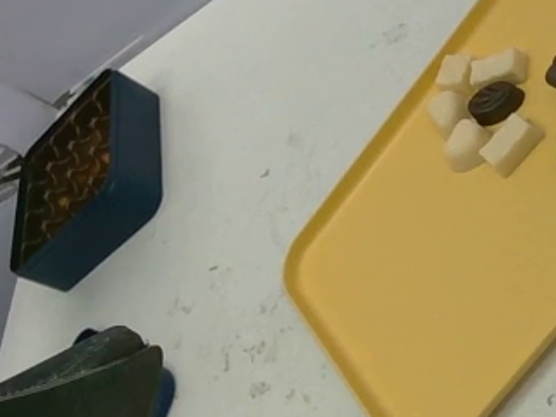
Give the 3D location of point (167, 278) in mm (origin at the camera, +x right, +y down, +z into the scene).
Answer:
(-98, 65, 703)

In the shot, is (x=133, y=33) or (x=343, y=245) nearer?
(x=343, y=245)

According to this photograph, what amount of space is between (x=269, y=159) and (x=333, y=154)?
0.267 feet

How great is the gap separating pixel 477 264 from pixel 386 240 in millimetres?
83

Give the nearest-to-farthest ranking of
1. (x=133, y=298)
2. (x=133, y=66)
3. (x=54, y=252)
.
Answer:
(x=133, y=298), (x=54, y=252), (x=133, y=66)

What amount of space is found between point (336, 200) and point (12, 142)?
66.1cm

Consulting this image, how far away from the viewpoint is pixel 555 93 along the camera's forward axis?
445 mm

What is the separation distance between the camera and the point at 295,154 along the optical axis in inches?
24.83

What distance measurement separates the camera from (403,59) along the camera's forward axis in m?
0.574

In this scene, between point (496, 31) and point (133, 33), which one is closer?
point (496, 31)

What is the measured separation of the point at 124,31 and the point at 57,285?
1.155ft

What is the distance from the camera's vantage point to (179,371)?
0.628 meters

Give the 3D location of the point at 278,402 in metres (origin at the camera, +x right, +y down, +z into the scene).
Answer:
(0.001, 0.136, 0.523)

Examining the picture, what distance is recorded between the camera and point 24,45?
1033 millimetres

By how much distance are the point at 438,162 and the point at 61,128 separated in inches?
20.62

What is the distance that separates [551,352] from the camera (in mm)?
380

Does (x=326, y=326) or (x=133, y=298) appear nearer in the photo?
(x=326, y=326)

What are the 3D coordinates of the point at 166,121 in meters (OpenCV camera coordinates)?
(-0.117, -0.093, 0.838)

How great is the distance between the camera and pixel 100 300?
2.555 ft

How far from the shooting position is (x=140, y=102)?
83.6cm

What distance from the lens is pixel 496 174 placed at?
1.492ft

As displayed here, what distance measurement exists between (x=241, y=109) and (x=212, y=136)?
0.043 meters

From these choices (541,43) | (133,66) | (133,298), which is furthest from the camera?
(133,66)
